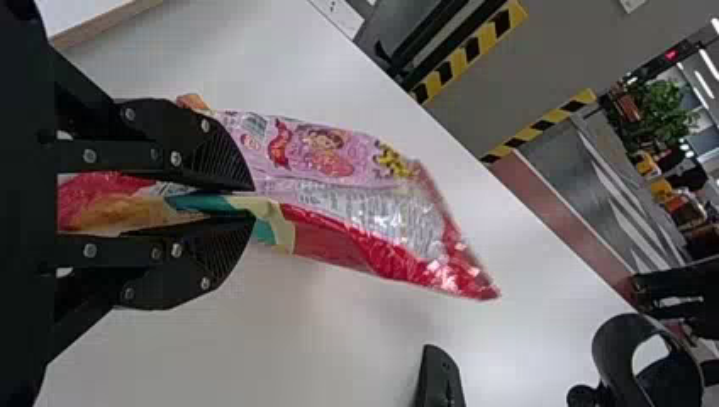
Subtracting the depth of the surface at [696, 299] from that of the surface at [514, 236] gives -2.6 m.
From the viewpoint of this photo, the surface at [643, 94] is 6.7 m away.
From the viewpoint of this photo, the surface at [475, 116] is 2.2 m away.
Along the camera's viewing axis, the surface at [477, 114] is 2.2 m out.
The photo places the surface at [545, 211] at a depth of 3.1 m.
